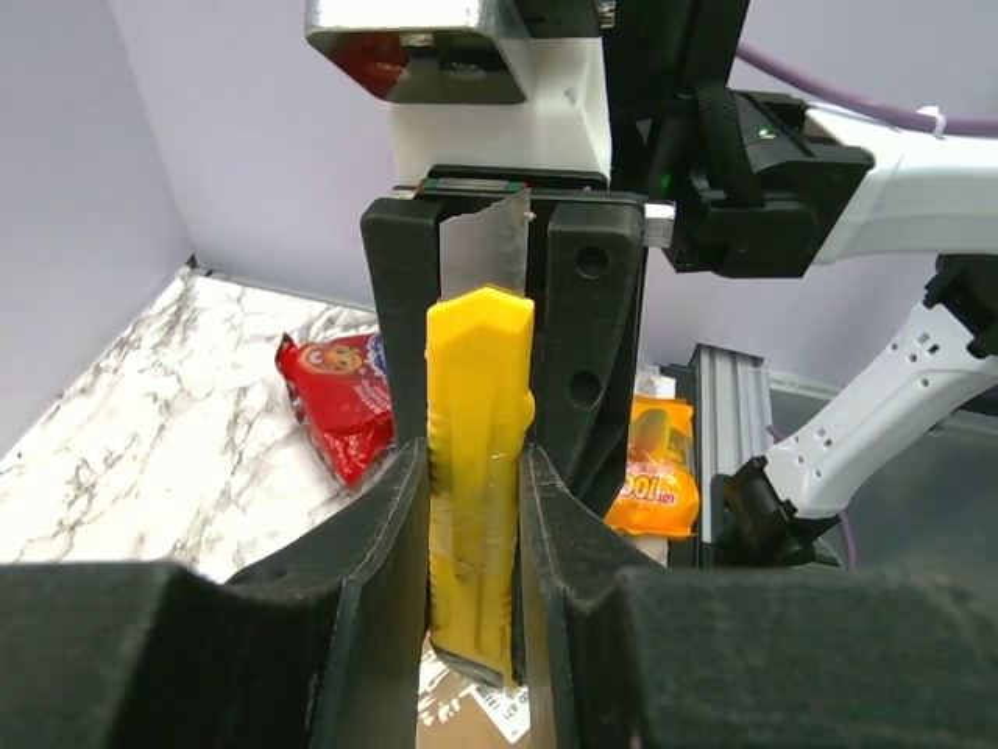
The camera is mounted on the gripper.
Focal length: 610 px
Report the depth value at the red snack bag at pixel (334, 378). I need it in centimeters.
Roughly 66.5 centimeters.

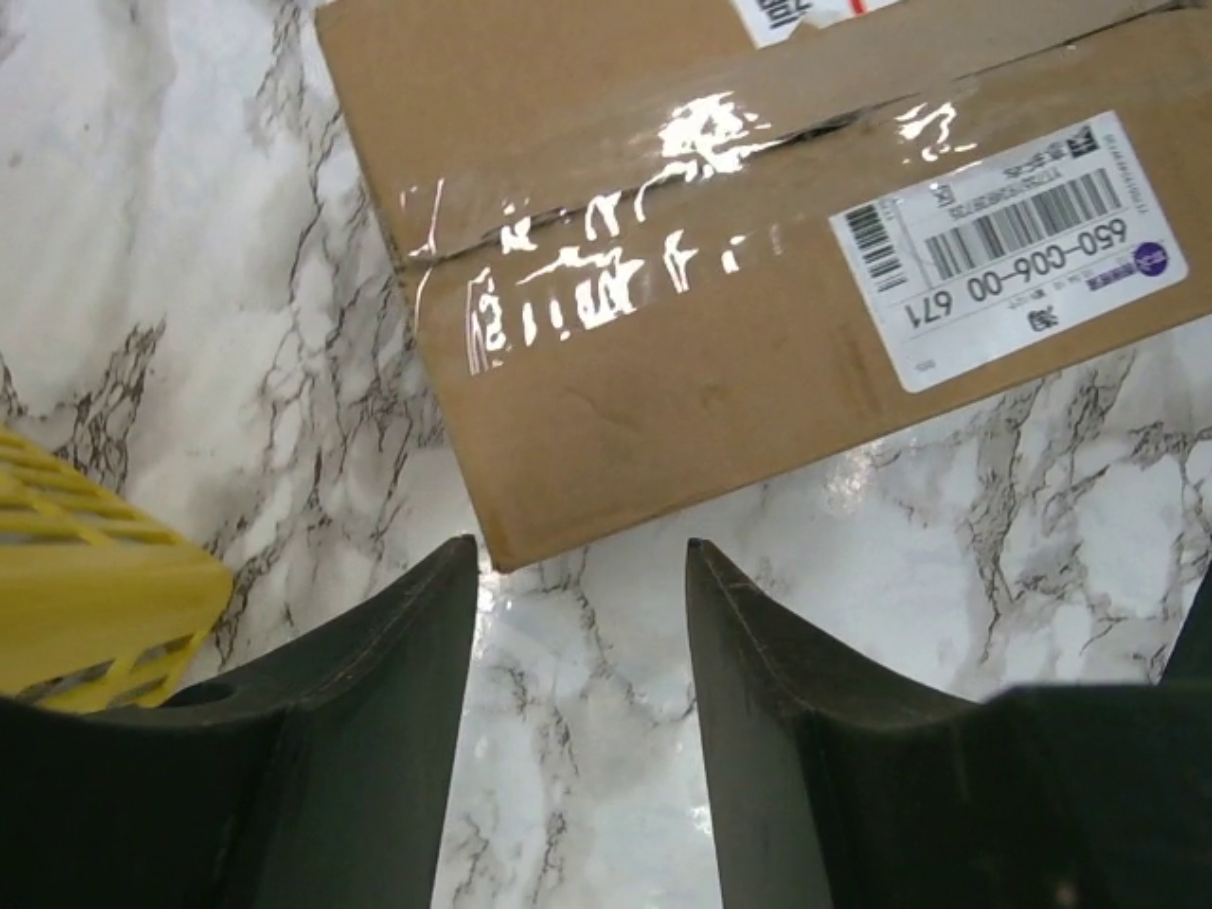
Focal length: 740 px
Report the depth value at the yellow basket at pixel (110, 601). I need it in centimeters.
Roughly 17.2 centimeters.

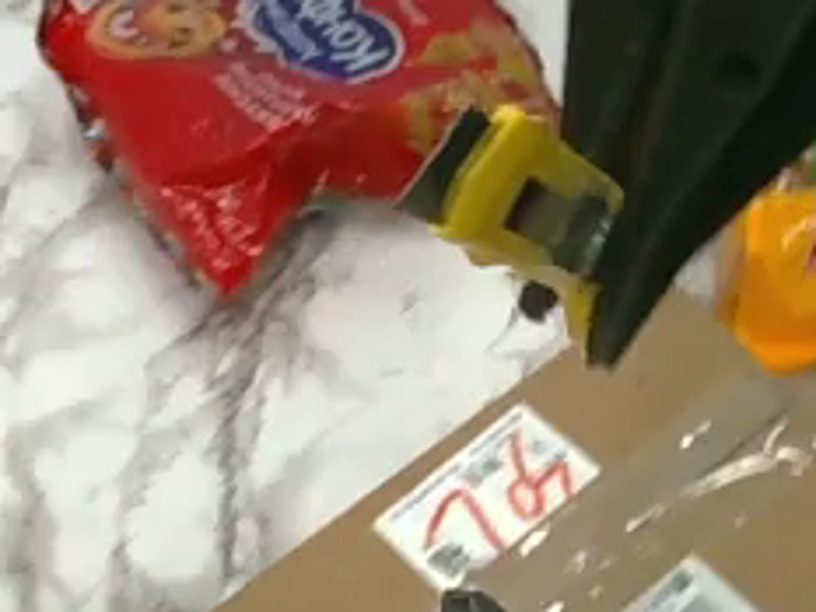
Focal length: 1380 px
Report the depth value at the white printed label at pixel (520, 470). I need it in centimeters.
Roughly 50.6 centimeters.

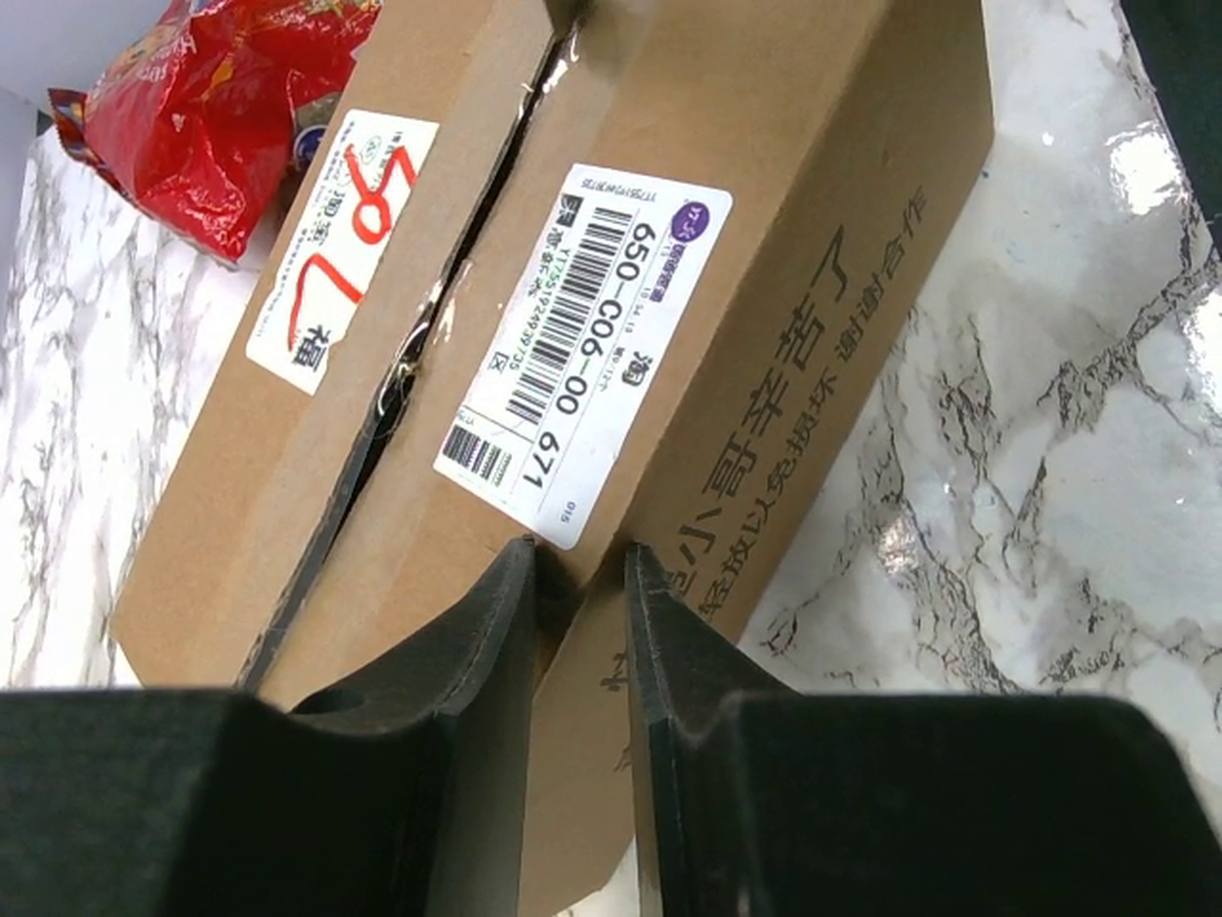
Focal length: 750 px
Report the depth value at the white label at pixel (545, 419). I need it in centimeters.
Roughly 15.3 centimeters.

